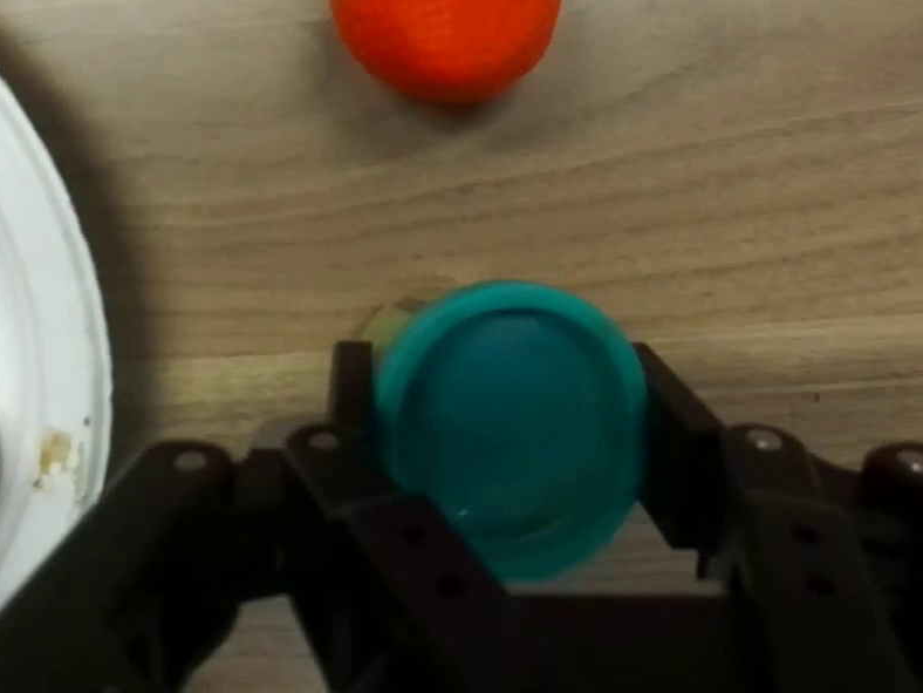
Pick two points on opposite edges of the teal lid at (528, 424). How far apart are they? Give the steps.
Physical size ≈ 5.1 cm
Edges: (412, 318), (627, 514)
Apparent size = √((627 − 412)² + (514 − 318)²) = 291 px
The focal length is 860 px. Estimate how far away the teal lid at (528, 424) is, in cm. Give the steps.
Distance from the camera = focal length × physical size / apparent size = 860 × 5.1 / 291 = 15.1 cm
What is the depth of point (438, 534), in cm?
9.6
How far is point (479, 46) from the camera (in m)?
0.155
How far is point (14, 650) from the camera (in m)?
0.085
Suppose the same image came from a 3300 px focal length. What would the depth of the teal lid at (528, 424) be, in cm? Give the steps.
Distance from the camera = focal length × physical size / apparent size = 3300 × 5.1 / 291 = 57.8 cm
